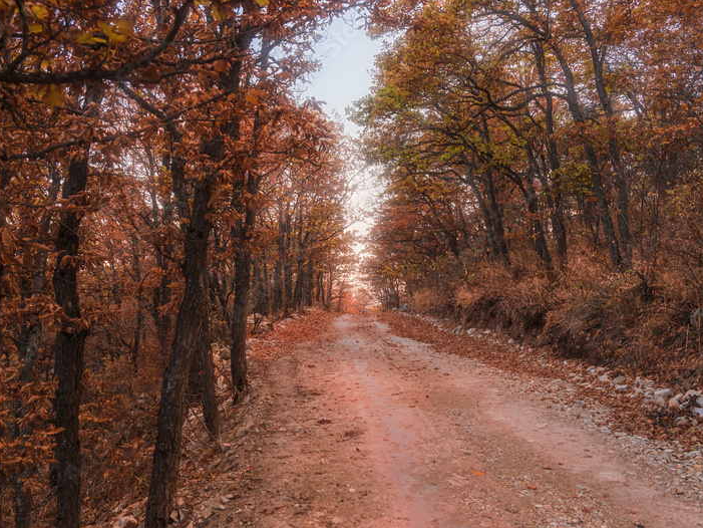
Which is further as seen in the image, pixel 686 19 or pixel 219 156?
pixel 686 19

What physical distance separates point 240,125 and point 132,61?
402 cm

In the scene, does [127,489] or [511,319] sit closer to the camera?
[127,489]

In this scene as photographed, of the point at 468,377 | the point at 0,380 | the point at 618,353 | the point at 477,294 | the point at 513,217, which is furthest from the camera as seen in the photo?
the point at 513,217

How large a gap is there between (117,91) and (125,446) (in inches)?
274

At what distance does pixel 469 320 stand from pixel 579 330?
639cm

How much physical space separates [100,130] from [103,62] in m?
1.37

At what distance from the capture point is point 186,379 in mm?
5488

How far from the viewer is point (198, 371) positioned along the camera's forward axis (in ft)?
29.1

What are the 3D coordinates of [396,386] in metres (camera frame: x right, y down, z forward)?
(0.89, 2.36, 8.63)

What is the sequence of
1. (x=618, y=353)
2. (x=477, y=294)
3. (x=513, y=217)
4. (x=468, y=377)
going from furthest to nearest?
(x=513, y=217) > (x=477, y=294) > (x=468, y=377) > (x=618, y=353)

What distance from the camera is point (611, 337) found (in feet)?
25.2

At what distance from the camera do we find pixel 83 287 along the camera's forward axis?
10851 mm

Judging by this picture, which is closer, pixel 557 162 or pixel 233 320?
pixel 233 320

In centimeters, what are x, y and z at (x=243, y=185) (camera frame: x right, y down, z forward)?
(-169, -125, 726)

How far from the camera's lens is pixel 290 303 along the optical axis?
26.2m

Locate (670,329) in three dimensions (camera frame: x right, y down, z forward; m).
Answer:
(4.93, 1.01, 6.64)

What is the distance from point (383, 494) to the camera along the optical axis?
458 centimetres

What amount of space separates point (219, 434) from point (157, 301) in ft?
20.8

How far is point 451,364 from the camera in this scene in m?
10.1

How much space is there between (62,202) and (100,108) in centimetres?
164

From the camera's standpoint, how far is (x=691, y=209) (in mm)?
6900

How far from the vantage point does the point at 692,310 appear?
6446 millimetres
